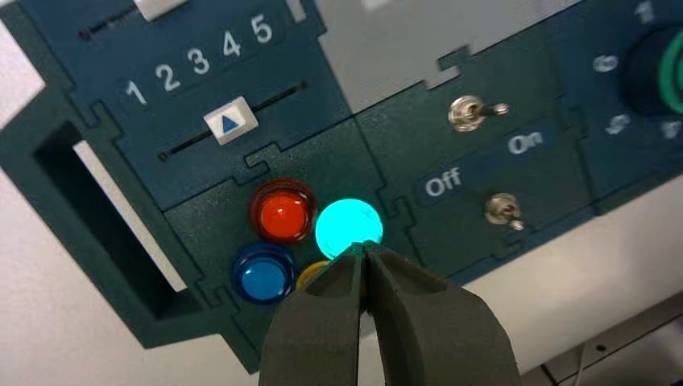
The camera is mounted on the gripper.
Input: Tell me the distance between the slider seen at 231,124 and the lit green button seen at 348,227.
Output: 7.1 centimeters.
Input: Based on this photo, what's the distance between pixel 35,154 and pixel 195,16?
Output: 9.1 centimeters.
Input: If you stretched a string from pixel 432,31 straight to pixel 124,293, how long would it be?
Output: 19.0 centimeters.
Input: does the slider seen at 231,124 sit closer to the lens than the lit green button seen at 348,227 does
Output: Yes.
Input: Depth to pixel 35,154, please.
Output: 14.9 centimeters.
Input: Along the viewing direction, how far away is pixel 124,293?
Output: 16.8 centimeters.
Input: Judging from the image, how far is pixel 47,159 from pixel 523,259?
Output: 32.4 centimeters.
